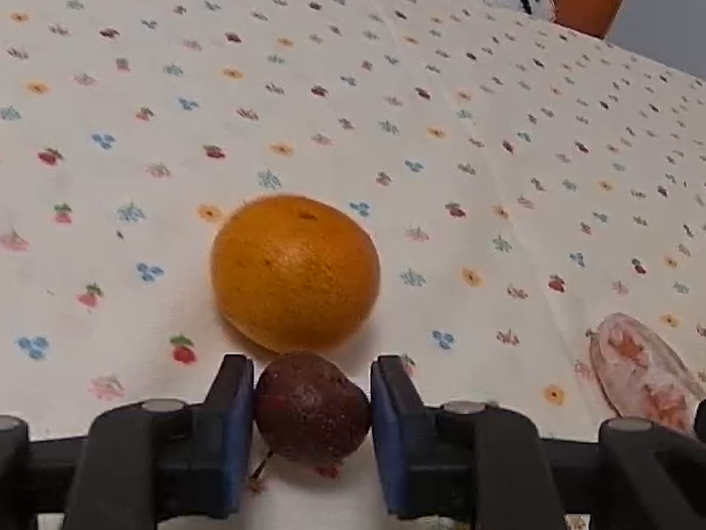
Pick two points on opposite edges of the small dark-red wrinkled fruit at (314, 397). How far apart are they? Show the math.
Physical size: about 2.3 cm
Edge pixels: (301, 464), (322, 357)
Apparent size = sqrt((322 - 301)^2 + (464 - 357)^2) = 109 px
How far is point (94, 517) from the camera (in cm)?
7.4
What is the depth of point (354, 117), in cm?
30.5
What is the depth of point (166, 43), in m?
0.30
